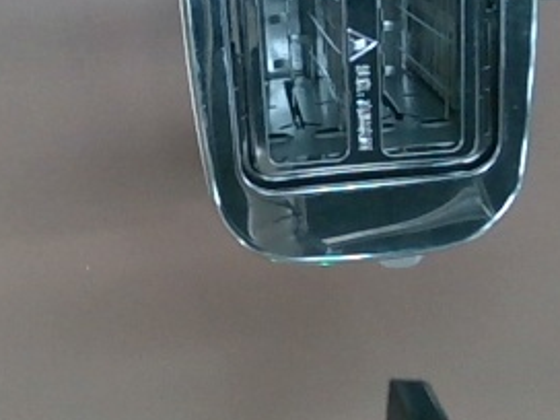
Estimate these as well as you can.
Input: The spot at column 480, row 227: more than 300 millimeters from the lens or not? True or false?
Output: true
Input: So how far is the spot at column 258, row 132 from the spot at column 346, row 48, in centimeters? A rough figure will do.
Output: 6 centimeters
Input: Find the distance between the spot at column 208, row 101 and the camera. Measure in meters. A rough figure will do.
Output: 0.35 meters
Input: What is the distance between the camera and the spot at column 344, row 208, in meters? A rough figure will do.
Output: 0.38 meters
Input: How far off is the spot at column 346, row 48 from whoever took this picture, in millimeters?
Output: 346 millimeters
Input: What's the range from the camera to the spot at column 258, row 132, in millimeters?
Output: 362 millimeters
